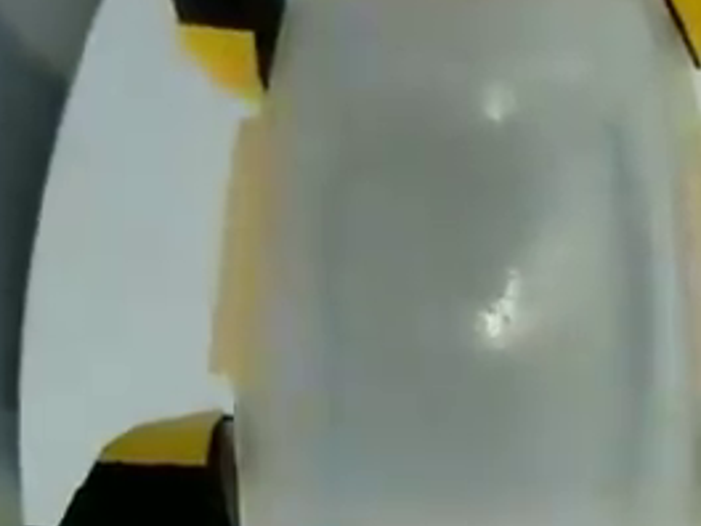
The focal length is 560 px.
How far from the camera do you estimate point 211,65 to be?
133 millimetres

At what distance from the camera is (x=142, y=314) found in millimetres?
215

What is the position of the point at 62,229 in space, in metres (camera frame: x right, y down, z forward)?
(-0.132, -0.009, 0.233)

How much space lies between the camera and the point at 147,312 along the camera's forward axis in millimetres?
215

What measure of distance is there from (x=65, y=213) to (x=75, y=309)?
0.142ft

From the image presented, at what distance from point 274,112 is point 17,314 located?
0.195 m

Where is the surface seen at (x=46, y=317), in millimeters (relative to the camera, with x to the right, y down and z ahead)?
(-138, 30, 227)

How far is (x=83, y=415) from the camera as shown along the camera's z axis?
21.4 centimetres

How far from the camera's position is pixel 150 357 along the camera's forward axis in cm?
21.1

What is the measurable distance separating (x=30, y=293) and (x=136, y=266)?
6.5 centimetres

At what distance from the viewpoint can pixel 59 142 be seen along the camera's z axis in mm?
243

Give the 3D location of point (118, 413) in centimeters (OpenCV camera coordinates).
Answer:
(-9.6, 6.3, 21.0)

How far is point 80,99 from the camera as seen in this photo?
0.802ft

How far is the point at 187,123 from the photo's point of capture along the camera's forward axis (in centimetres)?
22.7

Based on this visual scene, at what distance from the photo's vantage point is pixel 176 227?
0.716 ft

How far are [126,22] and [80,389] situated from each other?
172mm

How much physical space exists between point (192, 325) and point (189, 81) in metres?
0.103
